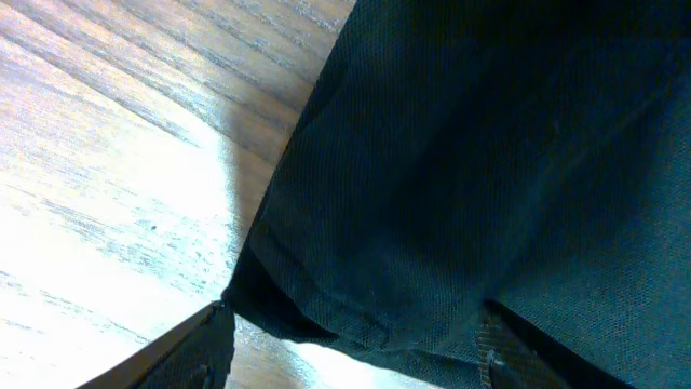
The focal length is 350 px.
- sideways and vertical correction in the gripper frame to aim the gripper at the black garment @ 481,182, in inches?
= right by 1.3 / up by 1.5
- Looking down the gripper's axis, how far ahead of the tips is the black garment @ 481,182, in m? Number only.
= 0.008
